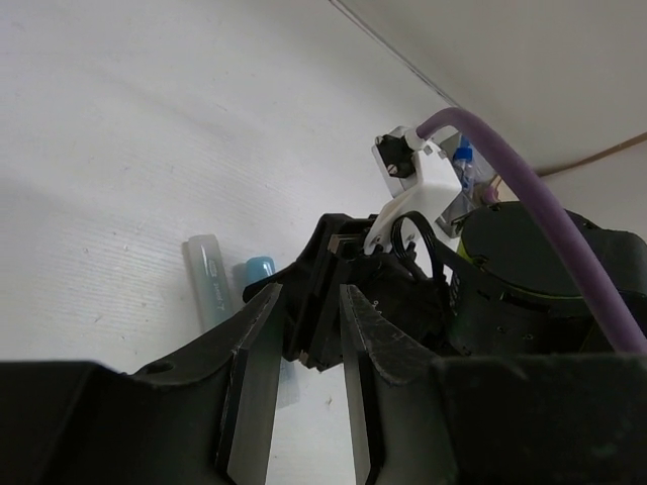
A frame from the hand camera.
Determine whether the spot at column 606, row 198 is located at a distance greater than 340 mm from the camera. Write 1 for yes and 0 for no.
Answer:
1
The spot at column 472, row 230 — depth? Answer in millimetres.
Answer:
153 mm
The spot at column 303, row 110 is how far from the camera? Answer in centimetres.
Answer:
43.4 cm
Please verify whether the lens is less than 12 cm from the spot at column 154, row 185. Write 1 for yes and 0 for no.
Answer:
0
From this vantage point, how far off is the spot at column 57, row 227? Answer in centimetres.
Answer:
24.5 cm
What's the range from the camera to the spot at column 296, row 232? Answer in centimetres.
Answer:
37.4 cm
